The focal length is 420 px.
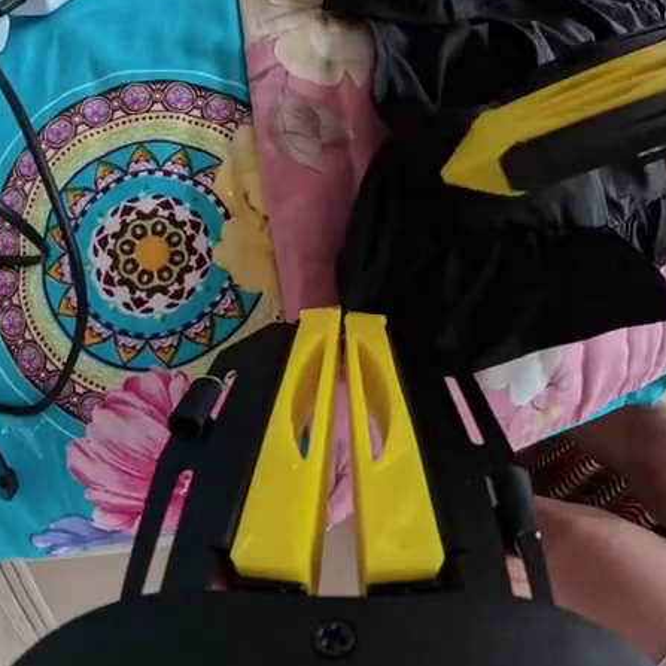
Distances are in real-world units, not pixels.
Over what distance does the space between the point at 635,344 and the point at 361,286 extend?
246 millimetres

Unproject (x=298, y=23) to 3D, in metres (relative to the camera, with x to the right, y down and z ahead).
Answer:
(-0.020, -0.164, 0.185)

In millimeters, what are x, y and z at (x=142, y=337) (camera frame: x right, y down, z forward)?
(-91, 3, 188)

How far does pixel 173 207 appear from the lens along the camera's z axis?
190mm

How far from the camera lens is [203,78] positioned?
0.185 metres

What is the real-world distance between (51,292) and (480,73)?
25.1cm

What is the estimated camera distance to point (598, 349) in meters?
0.267

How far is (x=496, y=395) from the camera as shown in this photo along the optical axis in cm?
23.9

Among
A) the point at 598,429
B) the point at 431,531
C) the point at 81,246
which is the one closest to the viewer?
the point at 431,531

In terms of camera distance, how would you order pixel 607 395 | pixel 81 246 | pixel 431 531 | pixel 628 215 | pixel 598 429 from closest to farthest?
pixel 431 531 → pixel 81 246 → pixel 628 215 → pixel 607 395 → pixel 598 429

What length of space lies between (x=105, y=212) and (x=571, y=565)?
0.453 metres

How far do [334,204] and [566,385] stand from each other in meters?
0.202

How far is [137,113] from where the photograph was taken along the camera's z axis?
178 millimetres

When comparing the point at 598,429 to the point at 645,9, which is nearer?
the point at 645,9

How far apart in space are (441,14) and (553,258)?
5.78 inches

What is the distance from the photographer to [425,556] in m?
0.063

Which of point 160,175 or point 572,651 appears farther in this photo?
point 160,175

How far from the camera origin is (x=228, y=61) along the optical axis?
185 mm

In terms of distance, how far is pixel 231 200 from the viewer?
19.5 cm

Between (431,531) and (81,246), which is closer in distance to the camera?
(431,531)

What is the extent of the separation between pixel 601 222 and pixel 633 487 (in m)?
0.434

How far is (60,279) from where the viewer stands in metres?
0.177

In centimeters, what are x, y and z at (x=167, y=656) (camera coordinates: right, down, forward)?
(-2.3, 4.4, 4.5)
